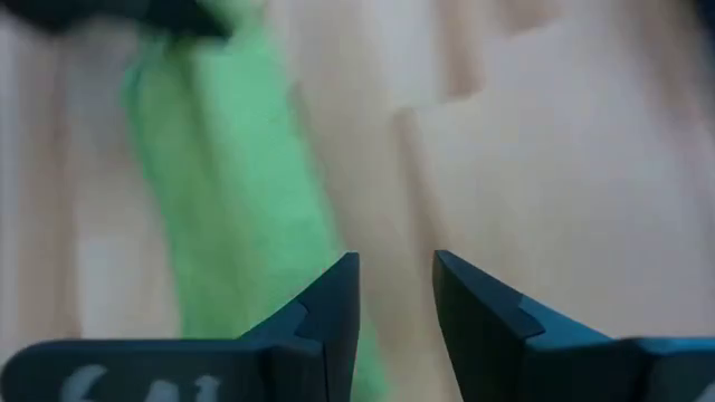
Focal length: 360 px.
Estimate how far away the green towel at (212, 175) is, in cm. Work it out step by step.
Actual span: about 8.5 cm
Opposite edges: (156, 194), (306, 144)
Apparent span = sqrt((306 - 156)^2 + (194 - 144)^2) = 158 px
Depth = focal length * actual span / apparent span = 360 * 8.5 / 158 = 19.4 cm
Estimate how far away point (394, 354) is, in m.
0.166
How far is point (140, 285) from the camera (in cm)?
18.8
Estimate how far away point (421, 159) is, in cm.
17.6
